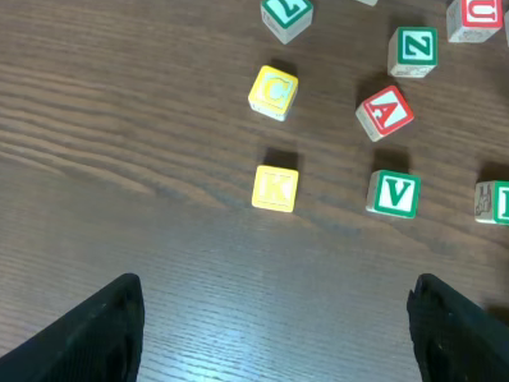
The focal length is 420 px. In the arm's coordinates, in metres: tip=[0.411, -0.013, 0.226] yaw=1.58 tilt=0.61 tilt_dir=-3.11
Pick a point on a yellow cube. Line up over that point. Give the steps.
Yellow cube: pixel (274, 188)
Going straight down, the gripper lands at: (274, 241)
Offset right in the picture ~ 0.000 m
Offset up in the picture ~ 0.039 m
Picture right, in the arm's axes = (cos(yaw), sin(yaw)) = (cos(1.58), sin(1.58)) = (-0.009, 1.000)
Picture up, in the arm's axes = (-sin(yaw), cos(yaw)) = (-1.000, -0.009)
Move = offset right * picture right + offset up * picture up = 0.000 * (-0.009, 1.000) + 0.039 * (-1.000, -0.009) = (-0.039, 0.000) m
Target = tip + move = (0.411, -0.013) + (-0.039, 0.000) = (0.372, -0.013) m
Length of the move = sqrt((-0.039)**2 + 0.000**2) = 0.039 m
Lined up to begin with (within 0.02 m)? 0.039 >= 0.02, so no
